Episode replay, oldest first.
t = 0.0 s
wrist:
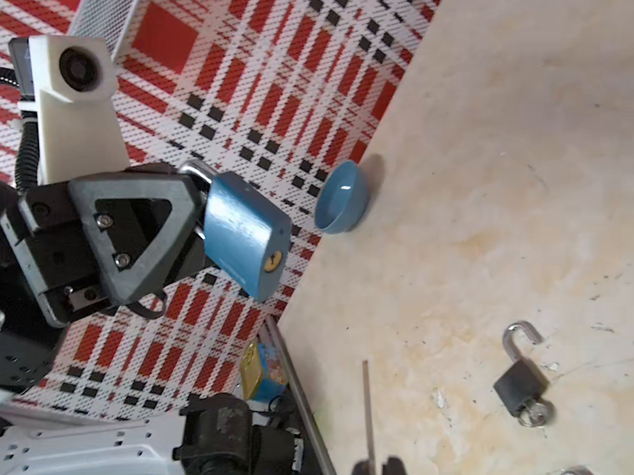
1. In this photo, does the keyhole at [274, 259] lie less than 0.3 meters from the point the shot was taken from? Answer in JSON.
{"result": true}
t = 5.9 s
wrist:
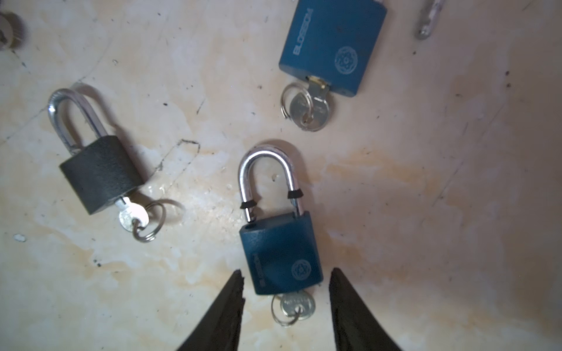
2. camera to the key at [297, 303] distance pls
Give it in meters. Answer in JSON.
{"result_m": 0.113}
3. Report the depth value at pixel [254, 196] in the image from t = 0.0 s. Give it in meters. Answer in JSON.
{"result_m": 0.188}
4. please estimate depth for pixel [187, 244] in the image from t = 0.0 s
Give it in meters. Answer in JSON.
{"result_m": 0.235}
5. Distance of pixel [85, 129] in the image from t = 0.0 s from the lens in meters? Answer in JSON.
{"result_m": 0.263}
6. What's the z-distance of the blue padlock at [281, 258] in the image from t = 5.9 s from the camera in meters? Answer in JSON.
{"result_m": 0.096}
